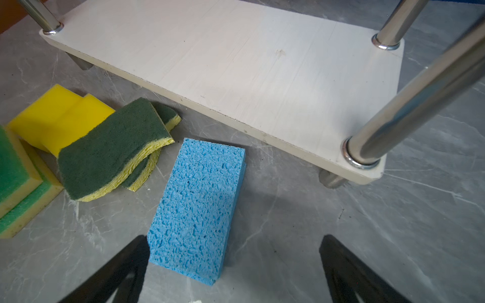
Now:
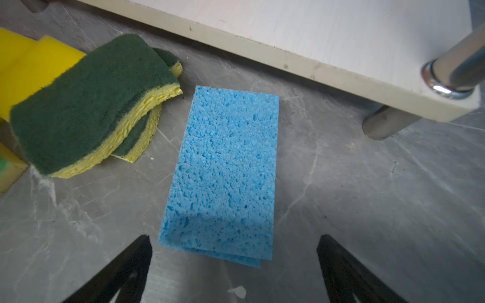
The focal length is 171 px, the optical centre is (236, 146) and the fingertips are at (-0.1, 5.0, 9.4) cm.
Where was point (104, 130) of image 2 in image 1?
[115, 171]
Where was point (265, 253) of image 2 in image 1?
[212, 275]
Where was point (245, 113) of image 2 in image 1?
[217, 162]
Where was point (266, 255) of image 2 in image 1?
[213, 277]
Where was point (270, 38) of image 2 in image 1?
[233, 112]
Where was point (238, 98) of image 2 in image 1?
[214, 149]
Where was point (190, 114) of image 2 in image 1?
[176, 160]
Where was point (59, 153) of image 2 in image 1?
[84, 186]
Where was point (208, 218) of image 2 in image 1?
[176, 242]
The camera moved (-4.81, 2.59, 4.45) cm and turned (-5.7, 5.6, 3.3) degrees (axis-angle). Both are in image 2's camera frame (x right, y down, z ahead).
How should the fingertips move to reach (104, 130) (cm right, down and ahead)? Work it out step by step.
In image 1: (115, 171)
Lens distortion: small, but non-square pixels can throw off triangulation
Estimated depth ~ 12.3 cm
Right of the camera = (x - centre x) * depth / focal length = (104 - 236) * 12.3 / 171 = -9.5 cm
Down from the camera = (y - centre y) * depth / focal length = (130 - 146) * 12.3 / 171 = -1.2 cm
From the fingertips = (right, down, depth) - fingertips = (-9.5, -1.2, 12.3) - (-0.1, 5.0, 9.4) = (-9.4, -6.2, 2.9) cm
Between the fingers? no
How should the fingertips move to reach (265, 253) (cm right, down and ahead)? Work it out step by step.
In image 1: (212, 275)
Lens distortion: small
Without the rotation = (212, 275) rotated by (5.7, -5.6, -3.3) degrees = (204, 253)
Disparity in x = 204 - 265 = -61 px
Pixels from centre = 204 - 236 = -32 px
Depth = (focal length * move right - pixels from centre * move ahead) / disparity = (171 * (-4.81) - (-32) * 4.45) / (-61) = (-822.51 - (-142.4)) / (-61) = -680.11 / (-61) = 11.1 cm
Right of the camera ~ 1.9 cm
Down from the camera ~ 6.5 cm
From the fingertips = (right, down, depth) - fingertips = (1.9, 6.5, 11.1) - (-0.1, 5.0, 9.4) = (2.0, 1.5, 1.7) cm
Between the fingers? no
